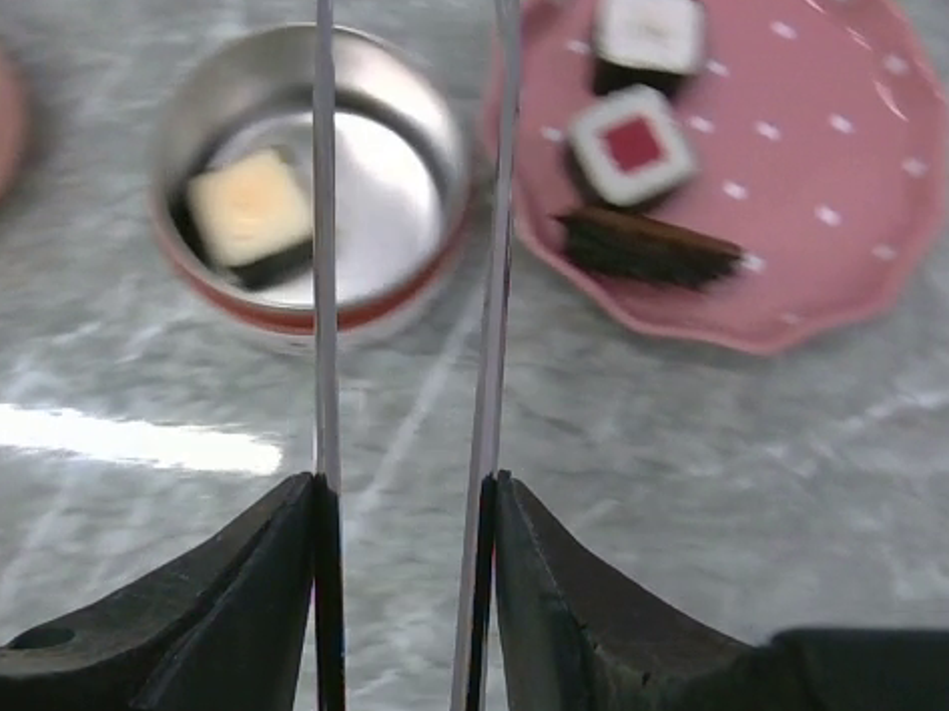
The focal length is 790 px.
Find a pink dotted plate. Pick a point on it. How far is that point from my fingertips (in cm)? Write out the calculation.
Where the fingertips would meet: pixel (402, 497), depth ≈ 14.9 cm
Pink dotted plate: pixel (813, 113), depth ≈ 34.0 cm
Forward = object depth − fingertip depth = 34.0 − 14.9 = 19.1 cm
Right of the fingertips ≈ 17.2 cm
Down from the fingertips ≈ -14.3 cm
Distance = √(forward² + right² + down²) = √(19.1² + 17.2² + (-14.3)²) = 29.4 cm
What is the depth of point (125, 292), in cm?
31.8
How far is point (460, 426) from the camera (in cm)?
31.4
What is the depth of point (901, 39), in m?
0.335
